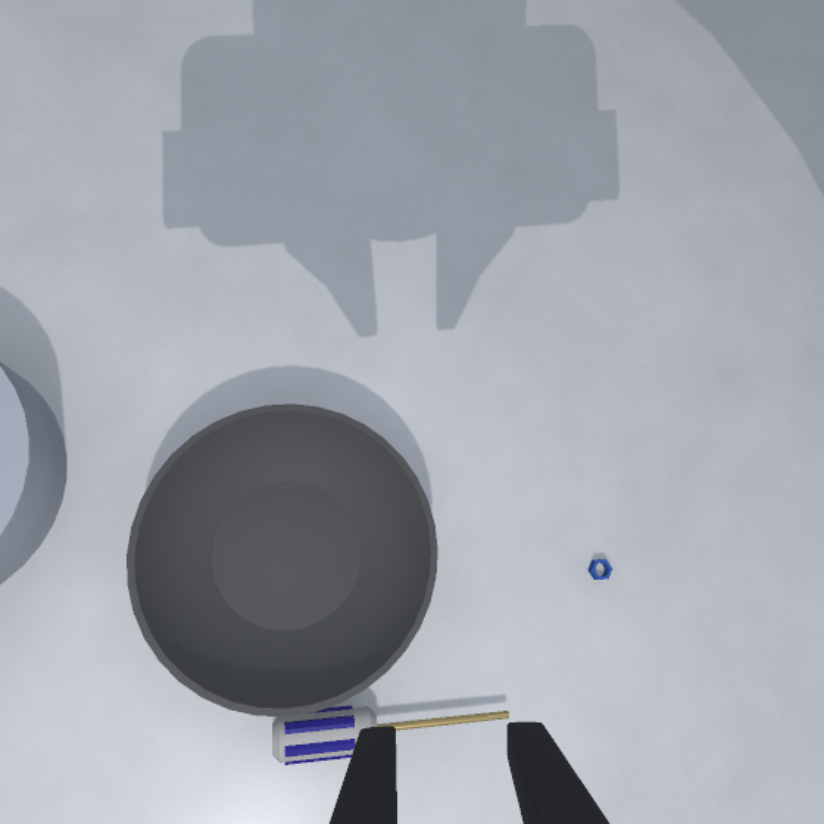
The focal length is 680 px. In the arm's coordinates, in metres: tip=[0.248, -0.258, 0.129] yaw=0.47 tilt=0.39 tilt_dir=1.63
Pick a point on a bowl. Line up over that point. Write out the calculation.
Bowl: pixel (281, 559)
Where the gripper would land: (355, 641)
Offset right in the image ≈ -0.032 m
Offset up in the image ≈ 0.036 m
Image right, in the arm's axes = (cos(yaw), sin(yaw)) = (cos(0.47), sin(0.47)) = (0.892, 0.453)
Image up, in the arm's axes = (-sin(yaw), cos(yaw)) = (-0.453, 0.892)
Move = offset right · image right + offset up · image up = -0.032 · (0.892, 0.453) + 0.036 · (-0.453, 0.892) = (-0.045, 0.018) m
Target = tip + move = (0.248, -0.258) + (-0.045, 0.018) = (0.203, -0.240) m
Length of the move = √((-0.045)² + 0.018²) = 0.048 m
Lined up already (within 0.02 m)? 0.048 ≥ 0.02, so no
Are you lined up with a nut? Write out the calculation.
Nut: pixel (605, 573)
Where the gripper would land: (355, 641)
Offset right in the image ≈ 0.127 m
Offset up in the image ≈ 0.024 m
Image right, in the arm's axes = (cos(yaw), sin(yaw)) = (cos(0.47), sin(0.47)) = (0.892, 0.453)
Image up, in the arm's axes = (-sin(yaw), cos(yaw)) = (-0.453, 0.892)
Move = offset right · image right + offset up · image up = 0.127 · (0.892, 0.453) + 0.024 · (-0.453, 0.892) = (0.102, 0.079) m
Target = tip + move = (0.248, -0.258) + (0.102, 0.079) = (0.350, -0.179) m
Length of the move = √(0.102² + 0.079²) = 0.129 m
Lined up (within 0.02 m)? 0.129 ≥ 0.02, so no
